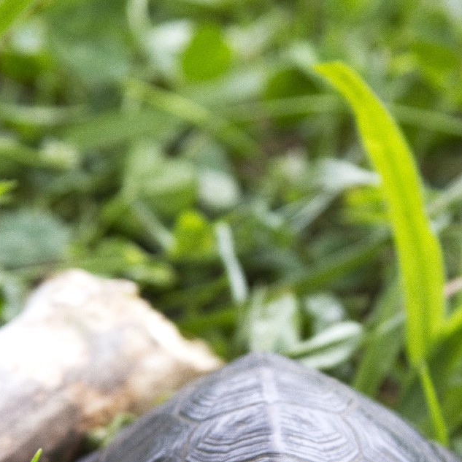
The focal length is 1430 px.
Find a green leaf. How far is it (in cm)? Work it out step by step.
Pixel: (400, 209)
Edges: (341, 62), (426, 355)
Size in the image = √((426 - 341)² + (355 - 62)²) = 305 px
Actual size ≈ 5.7 cm
Depth = focal length · actual size / size in the image = 1430 · 5.7 / 305 = 26.7 cm
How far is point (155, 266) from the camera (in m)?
0.31
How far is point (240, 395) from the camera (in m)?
0.23
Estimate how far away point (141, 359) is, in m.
0.27
